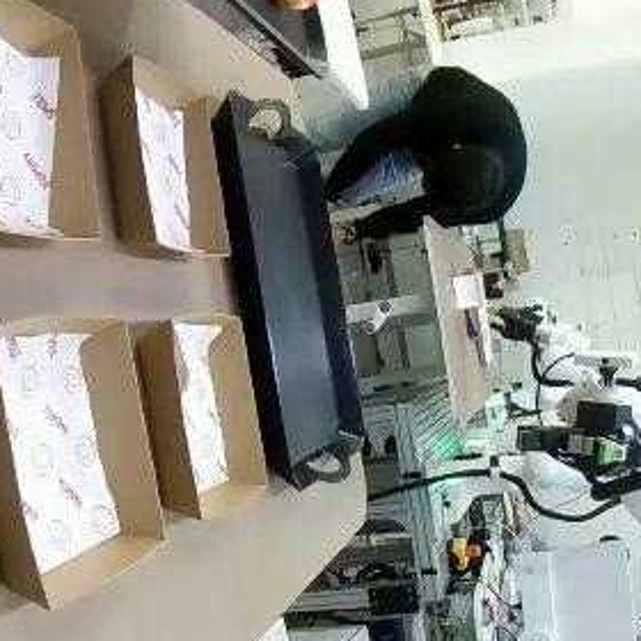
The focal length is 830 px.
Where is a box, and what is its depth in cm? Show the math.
Location: (108, 372)
Edge pixels: (38, 318), (91, 592)
Apparent span = √((91 − 38)² + (592 − 318)²) = 279 px
Actual span ≈ 15.5 cm
Distance = focal length × actual span ÷ apparent span = 830 × 15.5 ÷ 279 = 46.1 cm
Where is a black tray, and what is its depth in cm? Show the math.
Location: (287, 273)
Edge pixels: (258, 104), (321, 479)
Apparent span = √((321 − 258)² + (479 − 104)²) = 380 px
Actual span ≈ 41.0 cm
Distance = focal length × actual span ÷ apparent span = 830 × 41.0 ÷ 380 = 89.6 cm
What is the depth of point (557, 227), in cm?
431.6
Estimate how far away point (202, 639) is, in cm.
59.8
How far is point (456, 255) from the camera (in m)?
2.614
